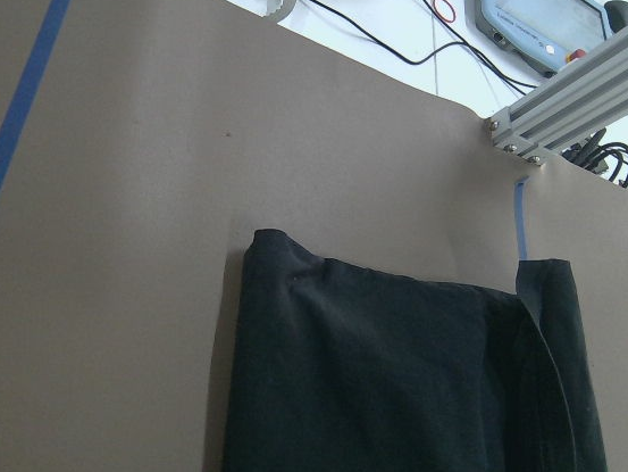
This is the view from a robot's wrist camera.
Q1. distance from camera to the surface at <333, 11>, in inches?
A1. Depth: 24.4 in.

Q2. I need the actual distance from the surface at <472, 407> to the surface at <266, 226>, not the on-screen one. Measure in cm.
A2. About 19.1 cm.

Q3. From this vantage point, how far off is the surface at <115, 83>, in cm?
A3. The depth is 32.4 cm.

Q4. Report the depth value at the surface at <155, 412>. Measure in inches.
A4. About 10.7 in from the camera.

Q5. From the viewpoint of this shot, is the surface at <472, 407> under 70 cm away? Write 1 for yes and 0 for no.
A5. 1

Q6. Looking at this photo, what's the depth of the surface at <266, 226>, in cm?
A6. The surface at <266, 226> sits about 34.5 cm away.

